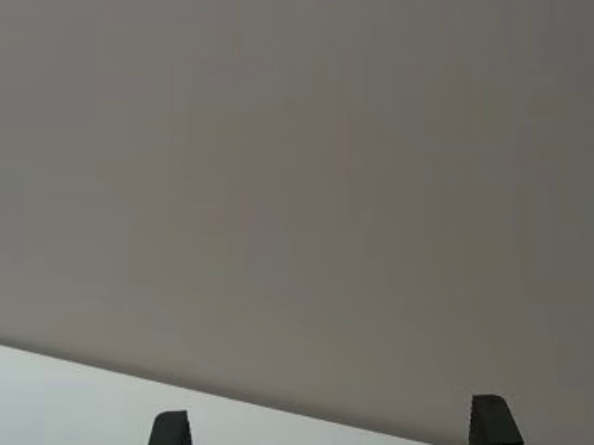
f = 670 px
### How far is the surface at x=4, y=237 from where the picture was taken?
21.2 in

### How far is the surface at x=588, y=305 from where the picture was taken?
15.0 in

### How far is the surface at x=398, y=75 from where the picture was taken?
14.7 in

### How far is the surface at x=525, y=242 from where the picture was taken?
15.0 in

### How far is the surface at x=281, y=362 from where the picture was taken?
19.0 in

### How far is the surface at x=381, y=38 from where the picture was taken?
14.6 in

